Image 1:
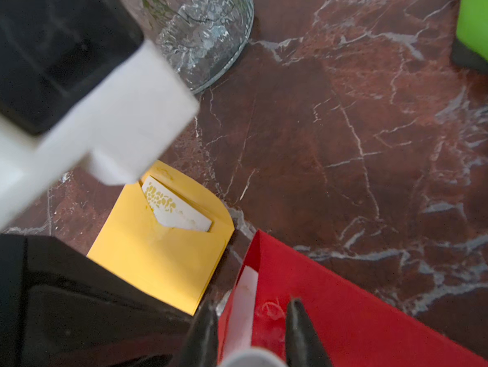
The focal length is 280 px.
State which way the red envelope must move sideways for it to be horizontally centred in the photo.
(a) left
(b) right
a
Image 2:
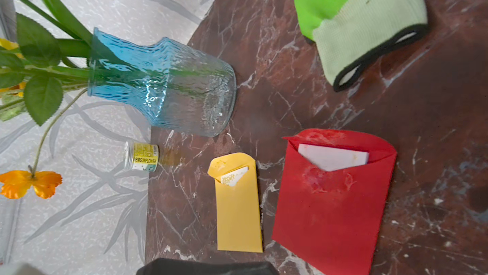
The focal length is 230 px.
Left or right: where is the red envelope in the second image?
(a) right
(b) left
a
